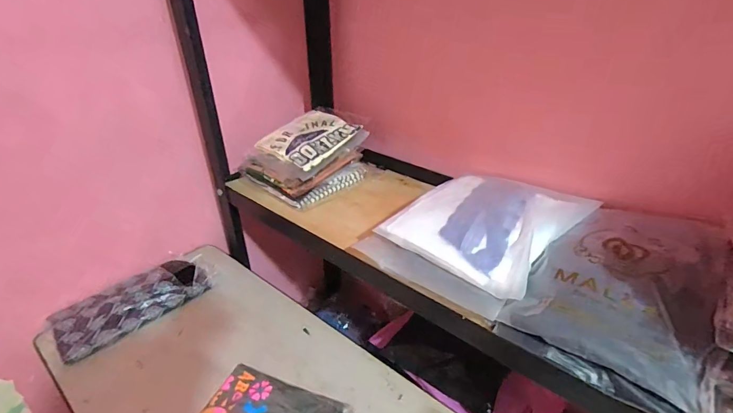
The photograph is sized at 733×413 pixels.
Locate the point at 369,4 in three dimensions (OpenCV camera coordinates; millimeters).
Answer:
(6, -516, 1004)

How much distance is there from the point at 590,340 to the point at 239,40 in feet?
2.99

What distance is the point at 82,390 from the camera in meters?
0.71

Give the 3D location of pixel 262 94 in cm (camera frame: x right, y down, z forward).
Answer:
(-28.0, -29.7, 102.9)

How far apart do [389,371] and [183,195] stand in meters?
0.70

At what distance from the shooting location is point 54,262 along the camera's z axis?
78.6cm

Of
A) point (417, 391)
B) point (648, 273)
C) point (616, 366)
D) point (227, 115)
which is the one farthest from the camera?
point (227, 115)

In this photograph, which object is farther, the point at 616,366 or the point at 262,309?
the point at 262,309

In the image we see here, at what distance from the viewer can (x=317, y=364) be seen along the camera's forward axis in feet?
2.61

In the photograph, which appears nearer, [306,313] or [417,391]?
[417,391]

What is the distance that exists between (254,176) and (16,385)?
69.7cm

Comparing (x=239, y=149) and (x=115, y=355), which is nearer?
(x=115, y=355)

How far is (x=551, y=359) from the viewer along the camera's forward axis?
21.98 inches

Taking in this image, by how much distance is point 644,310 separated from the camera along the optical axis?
1.820 ft

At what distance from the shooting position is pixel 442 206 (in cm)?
74.9

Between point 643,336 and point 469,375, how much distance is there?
54.4 cm

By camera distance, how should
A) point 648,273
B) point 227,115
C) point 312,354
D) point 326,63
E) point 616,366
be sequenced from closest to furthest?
point 616,366 → point 648,273 → point 312,354 → point 227,115 → point 326,63

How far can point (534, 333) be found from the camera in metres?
0.57

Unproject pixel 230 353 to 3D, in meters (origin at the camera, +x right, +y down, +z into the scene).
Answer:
(-0.285, 0.307, 0.796)

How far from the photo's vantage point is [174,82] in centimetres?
89.2

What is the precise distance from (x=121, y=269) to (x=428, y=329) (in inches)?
31.88

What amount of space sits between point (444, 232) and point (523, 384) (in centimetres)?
61.4

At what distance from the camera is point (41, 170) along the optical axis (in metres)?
0.65
